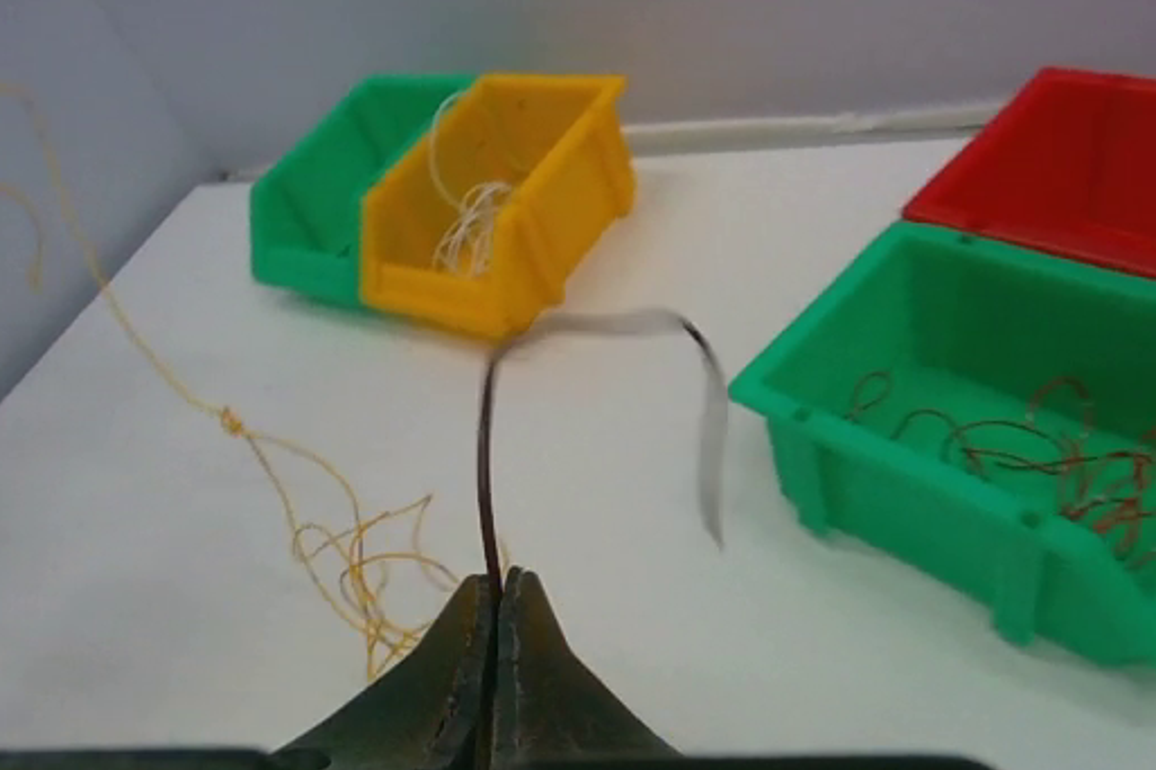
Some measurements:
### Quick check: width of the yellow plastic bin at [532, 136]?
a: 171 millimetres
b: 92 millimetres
a

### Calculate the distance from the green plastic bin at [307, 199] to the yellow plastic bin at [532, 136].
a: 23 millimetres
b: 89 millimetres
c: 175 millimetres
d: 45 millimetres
c

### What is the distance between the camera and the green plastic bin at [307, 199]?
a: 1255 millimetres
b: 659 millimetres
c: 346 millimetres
b

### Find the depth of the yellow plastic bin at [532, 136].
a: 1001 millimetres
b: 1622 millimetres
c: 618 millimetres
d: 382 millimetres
c

